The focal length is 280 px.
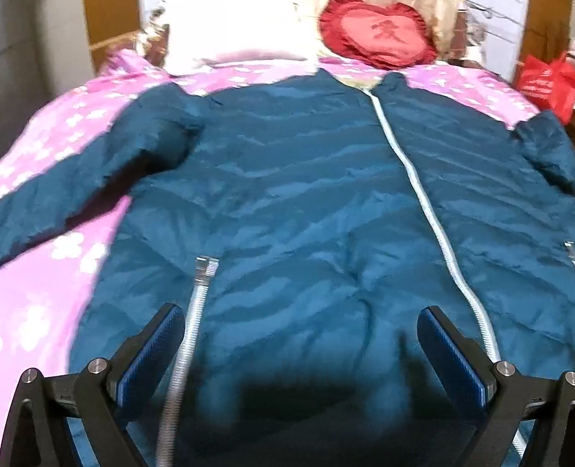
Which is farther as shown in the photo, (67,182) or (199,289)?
(67,182)

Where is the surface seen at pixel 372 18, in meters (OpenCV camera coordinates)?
(0.290, -0.765, 0.743)

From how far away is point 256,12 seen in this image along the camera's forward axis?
608 millimetres

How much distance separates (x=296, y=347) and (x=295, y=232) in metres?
0.083

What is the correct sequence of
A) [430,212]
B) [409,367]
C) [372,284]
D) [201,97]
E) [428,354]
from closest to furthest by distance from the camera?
[428,354]
[409,367]
[372,284]
[430,212]
[201,97]

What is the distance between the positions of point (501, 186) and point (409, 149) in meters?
0.115

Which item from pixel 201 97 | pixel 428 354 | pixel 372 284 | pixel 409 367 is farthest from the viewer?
pixel 201 97

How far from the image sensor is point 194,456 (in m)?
0.096

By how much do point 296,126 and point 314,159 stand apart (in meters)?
0.073

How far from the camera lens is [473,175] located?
0.244 m

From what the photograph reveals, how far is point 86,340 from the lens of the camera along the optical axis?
0.425 ft

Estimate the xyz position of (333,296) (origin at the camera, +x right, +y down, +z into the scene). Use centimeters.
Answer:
(2.7, 3.7, 15.9)

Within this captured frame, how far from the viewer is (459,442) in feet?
0.285

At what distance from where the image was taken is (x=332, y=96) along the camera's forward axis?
36.6cm

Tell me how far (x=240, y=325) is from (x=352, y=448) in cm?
8.7

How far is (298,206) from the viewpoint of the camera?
0.210 metres

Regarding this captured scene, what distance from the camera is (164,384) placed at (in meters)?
0.121

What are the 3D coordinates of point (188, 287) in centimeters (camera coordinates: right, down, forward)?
(-6.2, 3.4, 16.6)

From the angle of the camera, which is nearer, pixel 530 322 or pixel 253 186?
pixel 530 322

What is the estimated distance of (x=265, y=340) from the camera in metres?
0.140

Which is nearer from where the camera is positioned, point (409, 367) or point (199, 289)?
point (409, 367)

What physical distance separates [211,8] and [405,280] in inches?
33.30

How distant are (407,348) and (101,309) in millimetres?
181
